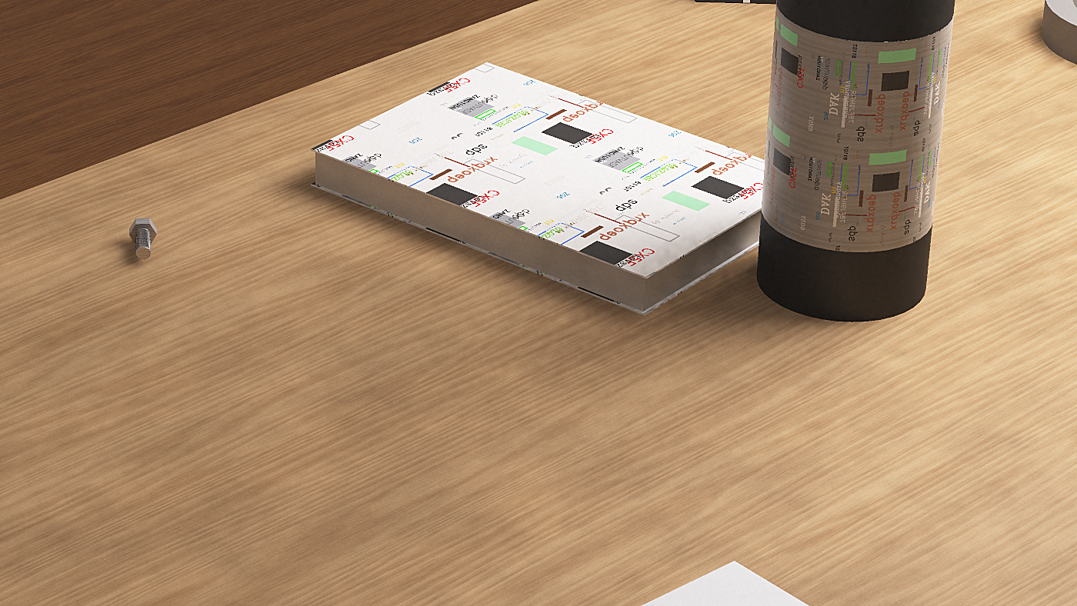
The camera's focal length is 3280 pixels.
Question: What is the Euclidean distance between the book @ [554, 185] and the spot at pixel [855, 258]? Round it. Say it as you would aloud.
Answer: eighteen centimetres

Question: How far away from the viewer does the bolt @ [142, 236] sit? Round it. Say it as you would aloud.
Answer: one hundred seventy centimetres

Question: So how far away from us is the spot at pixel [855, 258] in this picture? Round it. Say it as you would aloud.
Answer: one hundred sixty-five centimetres

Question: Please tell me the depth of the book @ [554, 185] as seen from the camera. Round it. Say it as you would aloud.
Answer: one hundred seventy-four centimetres

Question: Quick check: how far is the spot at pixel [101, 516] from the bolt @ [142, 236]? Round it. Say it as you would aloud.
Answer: twenty-six centimetres

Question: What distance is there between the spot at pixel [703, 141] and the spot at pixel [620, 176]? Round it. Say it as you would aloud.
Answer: seven centimetres

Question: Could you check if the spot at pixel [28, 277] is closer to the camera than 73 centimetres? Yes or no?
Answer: no

